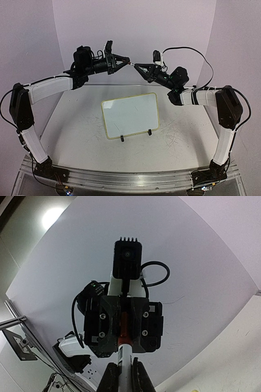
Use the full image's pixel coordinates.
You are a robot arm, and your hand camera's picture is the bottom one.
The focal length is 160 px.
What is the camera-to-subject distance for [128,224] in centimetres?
65.8

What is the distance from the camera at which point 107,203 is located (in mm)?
656

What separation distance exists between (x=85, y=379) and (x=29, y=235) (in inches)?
47.27

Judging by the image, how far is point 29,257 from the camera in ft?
2.336

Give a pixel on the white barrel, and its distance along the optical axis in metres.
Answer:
[124,377], 0.079 metres

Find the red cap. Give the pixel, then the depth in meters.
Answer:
(124, 333), 0.124 meters

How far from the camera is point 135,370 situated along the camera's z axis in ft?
0.262

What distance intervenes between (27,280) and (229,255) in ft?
3.362

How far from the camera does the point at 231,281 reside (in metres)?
0.636

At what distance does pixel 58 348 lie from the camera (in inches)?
17.04

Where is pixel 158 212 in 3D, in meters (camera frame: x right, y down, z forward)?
(0.129, -0.368, 0.642)

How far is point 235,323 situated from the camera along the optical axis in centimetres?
58.6

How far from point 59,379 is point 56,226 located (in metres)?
0.857

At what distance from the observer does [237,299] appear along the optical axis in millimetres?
639

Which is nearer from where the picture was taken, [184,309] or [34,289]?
[184,309]

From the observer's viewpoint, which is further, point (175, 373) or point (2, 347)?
point (2, 347)

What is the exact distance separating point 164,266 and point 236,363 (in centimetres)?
47.3

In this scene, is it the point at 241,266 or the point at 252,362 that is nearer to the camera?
the point at 252,362

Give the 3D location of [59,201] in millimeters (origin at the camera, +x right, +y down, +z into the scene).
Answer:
(-557, -730, 1023)
